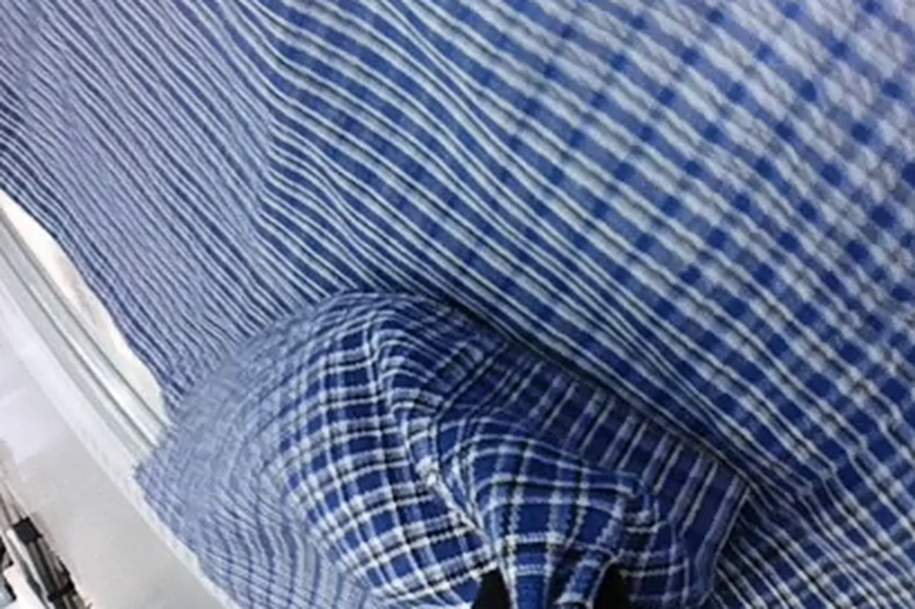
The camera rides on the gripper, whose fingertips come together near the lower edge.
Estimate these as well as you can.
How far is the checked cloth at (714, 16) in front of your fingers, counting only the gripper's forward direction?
Around 4.8cm
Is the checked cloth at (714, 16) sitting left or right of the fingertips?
Right
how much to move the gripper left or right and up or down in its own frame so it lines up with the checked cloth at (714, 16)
Right 2.8cm, up 6.6cm
